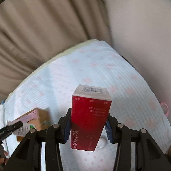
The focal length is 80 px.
camera to the cardboard box near (41, 118) distance pls
Answer: ~350 millimeters
Is it the case that point (101, 26) is closer to the camera than point (124, 118)?
Answer: No
How far is the cardboard box near (41, 118) located from point (124, 118)?
Answer: ~415 millimeters
Find the depth of point (137, 78).
Answer: ~395 millimeters
Compare the depth of point (139, 41) and point (102, 50); which is closer to the camera?
Answer: Point (139, 41)
how far between point (119, 25) and point (139, 41)
Answer: ~230 millimeters
Estimate, in the real 3D scene, the distance from point (101, 26) to point (102, 50).
Answer: ~298 millimeters
